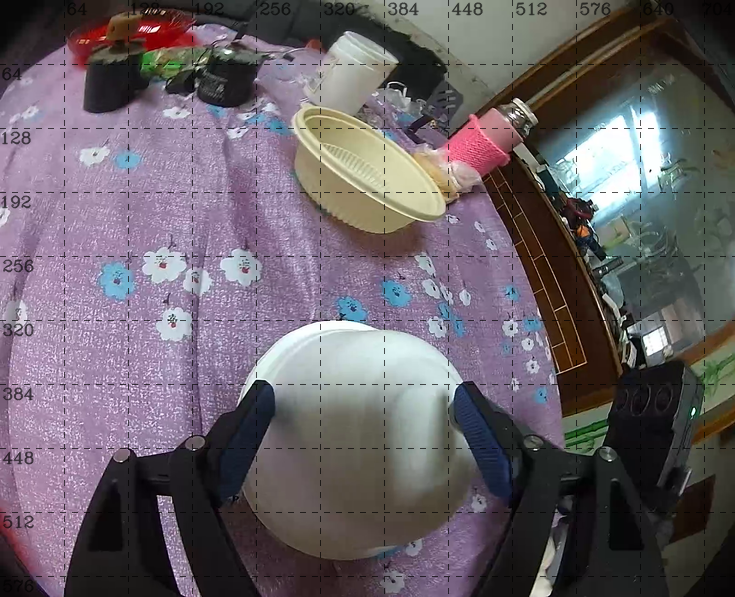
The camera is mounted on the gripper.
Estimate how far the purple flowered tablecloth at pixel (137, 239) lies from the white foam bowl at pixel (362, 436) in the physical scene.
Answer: approximately 6.1 in
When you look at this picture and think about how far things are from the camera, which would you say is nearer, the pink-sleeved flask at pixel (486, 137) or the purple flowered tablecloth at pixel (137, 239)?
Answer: the purple flowered tablecloth
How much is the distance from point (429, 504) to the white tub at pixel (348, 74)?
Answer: approximately 15.6 in
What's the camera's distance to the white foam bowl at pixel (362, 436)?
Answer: approximately 3.9 in
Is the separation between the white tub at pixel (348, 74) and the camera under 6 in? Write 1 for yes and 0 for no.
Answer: 0
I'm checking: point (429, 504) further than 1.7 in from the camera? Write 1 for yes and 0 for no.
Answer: 1
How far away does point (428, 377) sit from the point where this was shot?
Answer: approximately 4.8 in
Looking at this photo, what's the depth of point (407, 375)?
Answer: approximately 4.6 in
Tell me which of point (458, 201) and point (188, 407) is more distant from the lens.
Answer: point (458, 201)
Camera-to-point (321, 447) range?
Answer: approximately 3.9 in
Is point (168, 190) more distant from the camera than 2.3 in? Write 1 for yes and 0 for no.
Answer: 1
